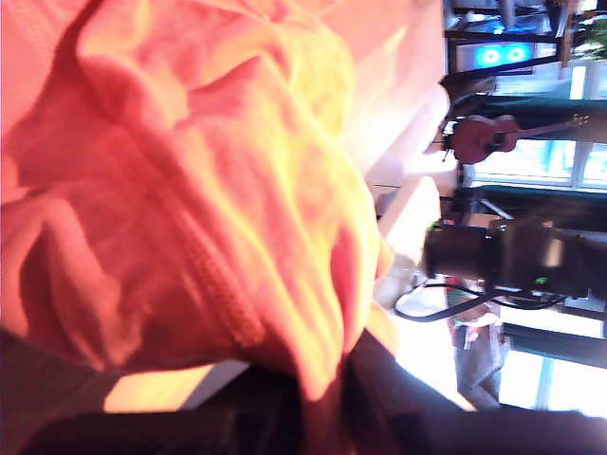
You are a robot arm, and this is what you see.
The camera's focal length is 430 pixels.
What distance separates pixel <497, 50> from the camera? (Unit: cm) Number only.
268.1
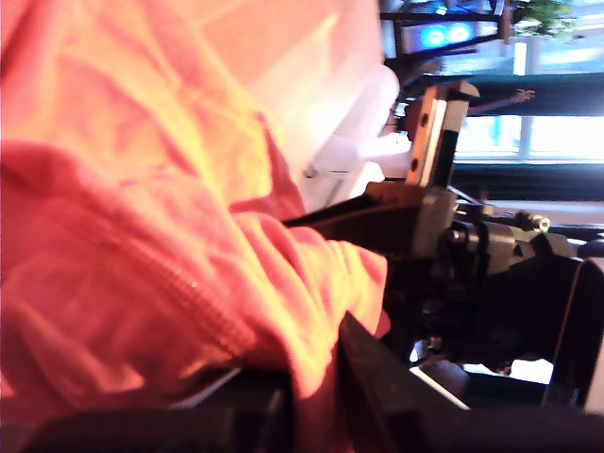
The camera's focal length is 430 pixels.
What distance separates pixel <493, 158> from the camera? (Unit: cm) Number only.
348.8
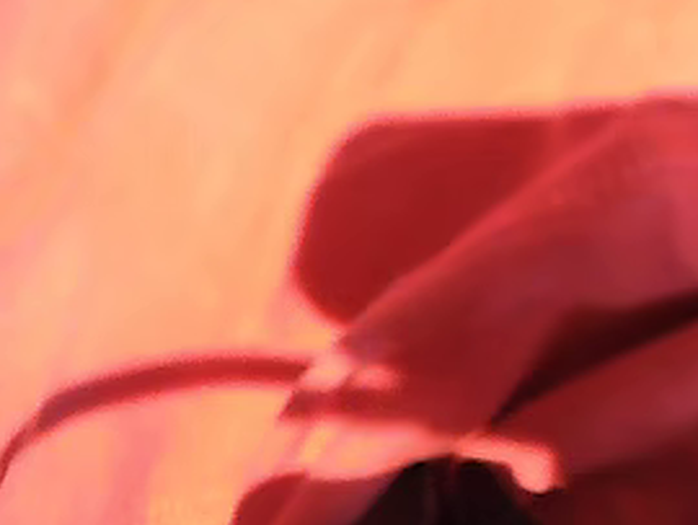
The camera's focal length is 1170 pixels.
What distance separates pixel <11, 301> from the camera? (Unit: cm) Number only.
16.7
